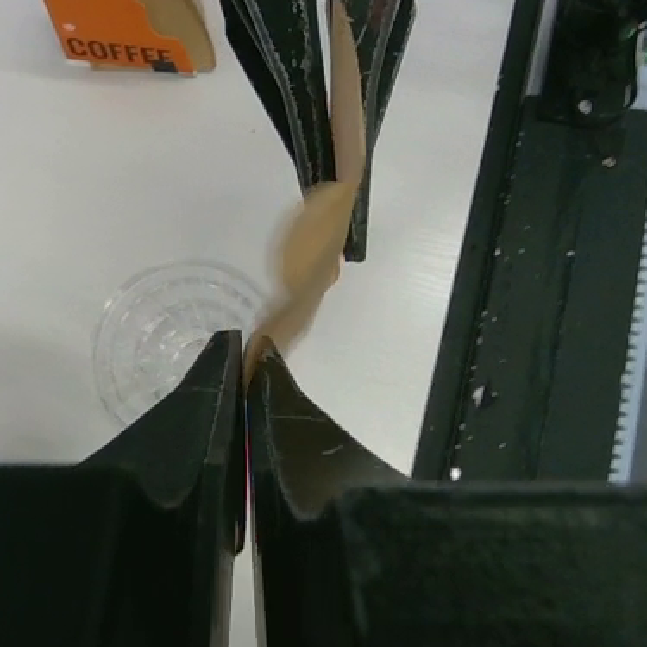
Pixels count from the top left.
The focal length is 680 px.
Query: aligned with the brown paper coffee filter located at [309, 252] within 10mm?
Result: no
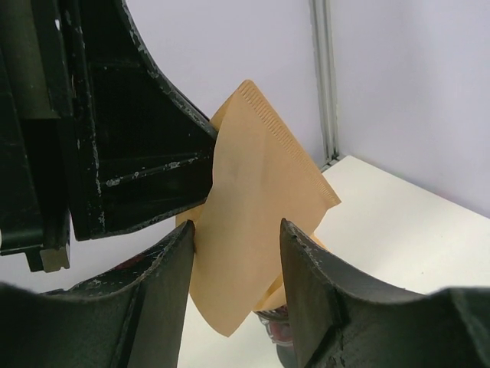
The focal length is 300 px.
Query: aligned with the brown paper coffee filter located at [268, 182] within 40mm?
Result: yes
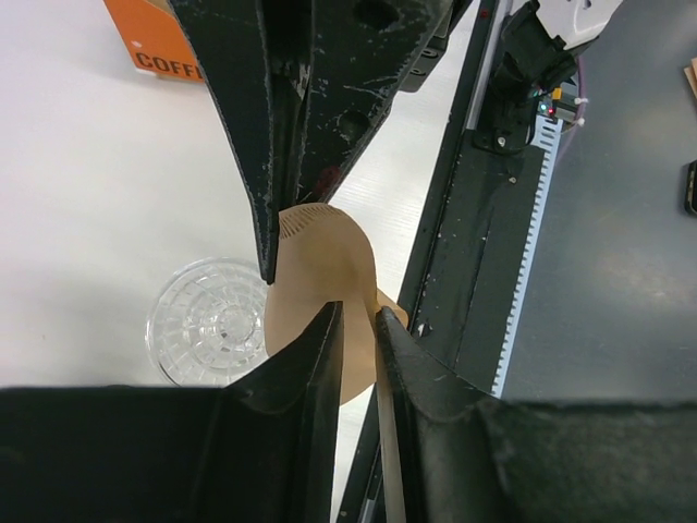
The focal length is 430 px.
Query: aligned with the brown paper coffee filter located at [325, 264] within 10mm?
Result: no
